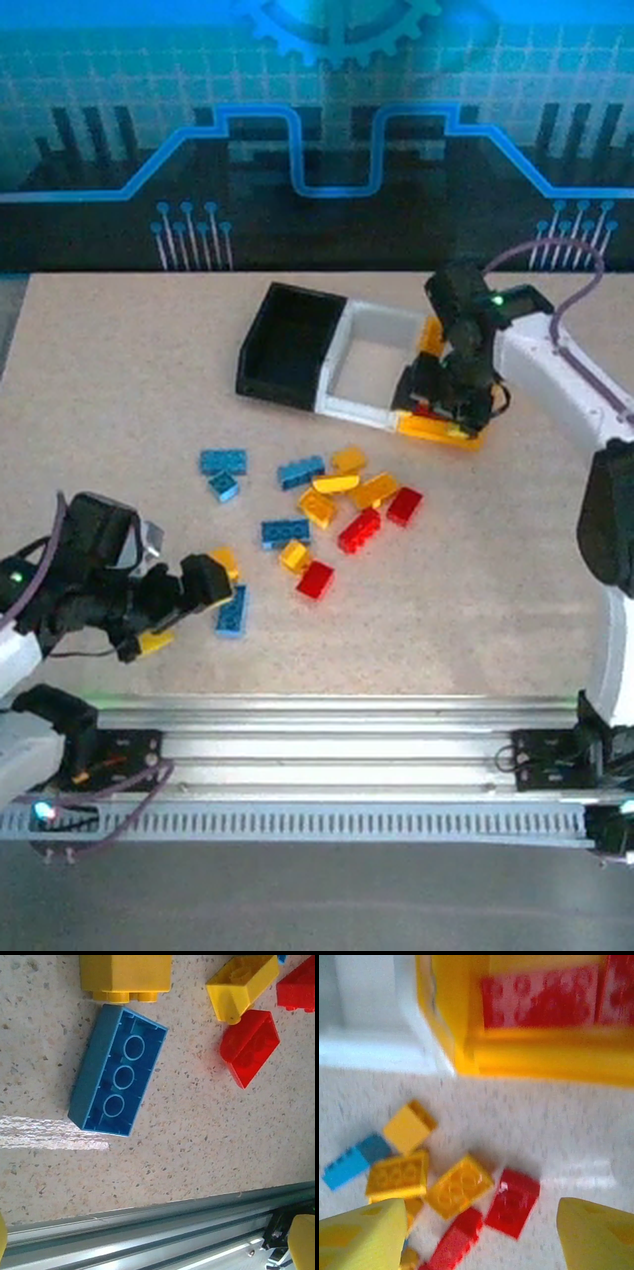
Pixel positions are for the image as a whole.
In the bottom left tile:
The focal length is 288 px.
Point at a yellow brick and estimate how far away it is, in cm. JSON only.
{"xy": [125, 971], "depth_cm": 11.9}
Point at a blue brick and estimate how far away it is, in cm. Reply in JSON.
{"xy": [117, 1071], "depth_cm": 15.4}
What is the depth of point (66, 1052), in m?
0.151
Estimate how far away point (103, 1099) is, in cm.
14.9
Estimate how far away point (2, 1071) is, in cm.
13.6
